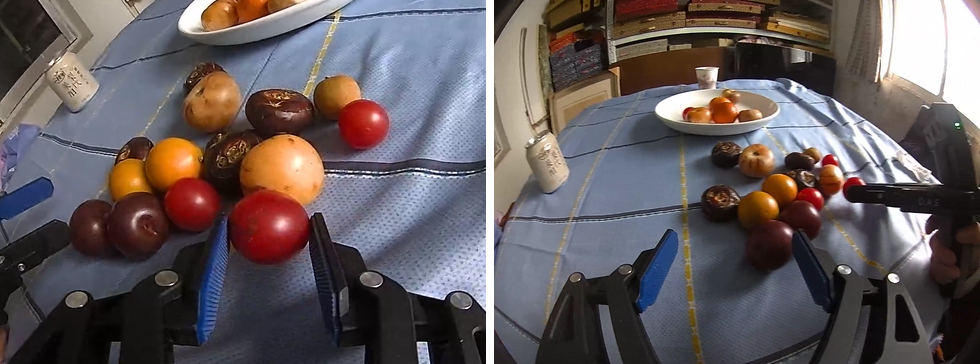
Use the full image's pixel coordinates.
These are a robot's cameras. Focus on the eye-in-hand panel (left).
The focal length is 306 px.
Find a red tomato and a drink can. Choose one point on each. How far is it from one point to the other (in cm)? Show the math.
Red tomato: at (268, 231), depth: about 10.9 cm
Drink can: at (72, 80), depth: about 38.3 cm
Gap in the image plane: about 32.5 cm
Depth gap = 38.3 - 10.9 = 27.4 cm
Straight-line distance = sqrt(gap in the image plane^2 + depth gap^2) = sqrt(32.5^2 + 27.4^2) = 42.5 cm
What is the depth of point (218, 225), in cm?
11.2
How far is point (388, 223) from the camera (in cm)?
12.8
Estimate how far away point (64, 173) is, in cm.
30.2
